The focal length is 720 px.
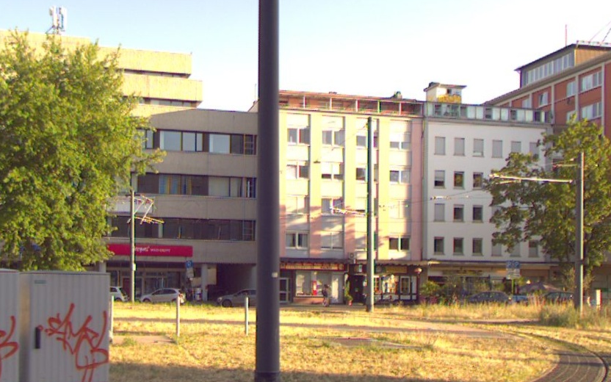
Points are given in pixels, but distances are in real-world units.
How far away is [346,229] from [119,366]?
56.4m

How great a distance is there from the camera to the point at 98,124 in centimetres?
4126

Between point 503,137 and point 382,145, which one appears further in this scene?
point 503,137

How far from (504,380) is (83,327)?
6.92 m

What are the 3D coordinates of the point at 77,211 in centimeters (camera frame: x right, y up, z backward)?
(-1385, -114, -4268)

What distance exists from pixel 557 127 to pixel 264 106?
7068 cm

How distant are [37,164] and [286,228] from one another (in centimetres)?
2894

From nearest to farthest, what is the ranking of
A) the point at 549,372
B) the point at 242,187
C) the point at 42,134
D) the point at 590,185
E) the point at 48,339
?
the point at 48,339 → the point at 549,372 → the point at 42,134 → the point at 590,185 → the point at 242,187

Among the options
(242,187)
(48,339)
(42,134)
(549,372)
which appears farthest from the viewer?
(242,187)

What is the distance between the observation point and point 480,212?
70.9 m

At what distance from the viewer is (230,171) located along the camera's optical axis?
6854 centimetres

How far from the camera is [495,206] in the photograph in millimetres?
65400

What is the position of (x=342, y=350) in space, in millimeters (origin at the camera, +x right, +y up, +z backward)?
(650, -2750, -13054)

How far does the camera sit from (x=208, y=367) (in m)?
10.3

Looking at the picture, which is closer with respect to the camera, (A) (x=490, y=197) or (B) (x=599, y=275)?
(A) (x=490, y=197)

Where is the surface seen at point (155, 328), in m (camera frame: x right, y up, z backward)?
(-3.47, -3.02, -16.24)

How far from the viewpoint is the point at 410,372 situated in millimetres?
10862

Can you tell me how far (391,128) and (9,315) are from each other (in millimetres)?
63627

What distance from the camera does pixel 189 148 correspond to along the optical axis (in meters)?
67.1

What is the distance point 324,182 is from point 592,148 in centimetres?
2067

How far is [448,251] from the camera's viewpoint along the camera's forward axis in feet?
227

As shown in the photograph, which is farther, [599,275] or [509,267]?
[599,275]

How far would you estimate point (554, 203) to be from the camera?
58290 mm
